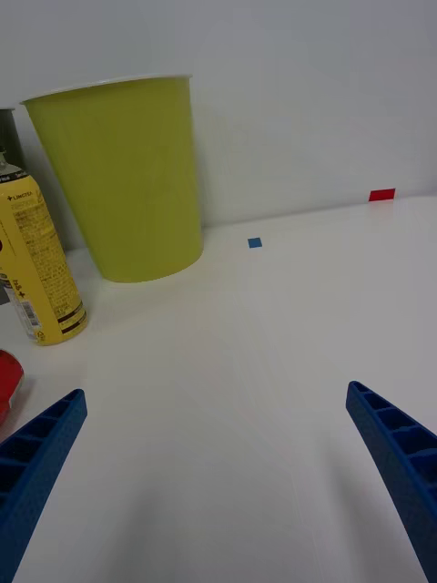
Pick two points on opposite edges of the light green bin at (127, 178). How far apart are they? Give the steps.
Actual size ~ 22.9 cm
Edge pixels: (104, 84), (131, 282)
Size in the image = sqrt((131 - 104)**2 + (282 - 84)**2) = 200 px
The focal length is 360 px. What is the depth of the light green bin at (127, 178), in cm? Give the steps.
Distance = focal length * actual size / size in the image = 360 * 22.9 / 200 = 41.2 cm
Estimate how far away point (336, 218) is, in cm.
57.5
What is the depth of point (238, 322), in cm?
35.7
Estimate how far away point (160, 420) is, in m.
0.26
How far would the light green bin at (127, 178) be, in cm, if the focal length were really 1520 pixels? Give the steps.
Distance = focal length * actual size / size in the image = 1520 * 22.9 / 200 = 174.0 cm
